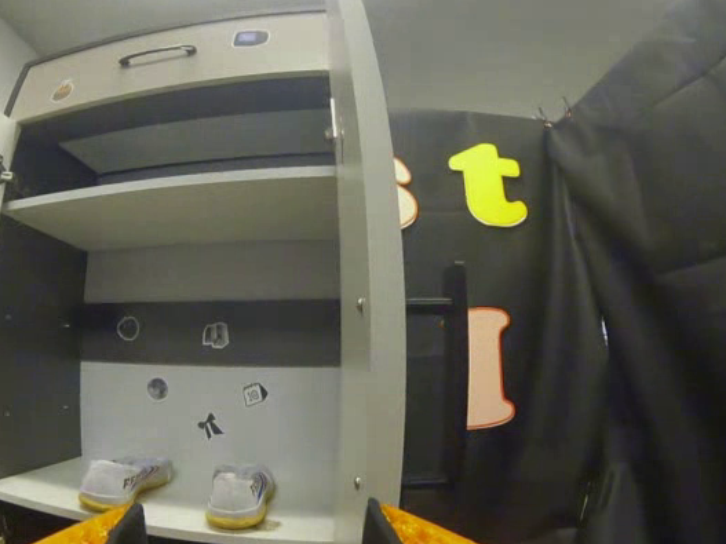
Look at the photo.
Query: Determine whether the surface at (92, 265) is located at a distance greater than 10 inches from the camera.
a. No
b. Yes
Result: b
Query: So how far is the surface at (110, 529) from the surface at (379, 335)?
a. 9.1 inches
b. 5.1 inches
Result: b
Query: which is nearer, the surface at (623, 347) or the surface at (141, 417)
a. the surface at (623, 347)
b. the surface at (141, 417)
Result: b
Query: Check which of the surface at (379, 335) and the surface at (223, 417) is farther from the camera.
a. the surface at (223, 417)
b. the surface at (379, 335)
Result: a
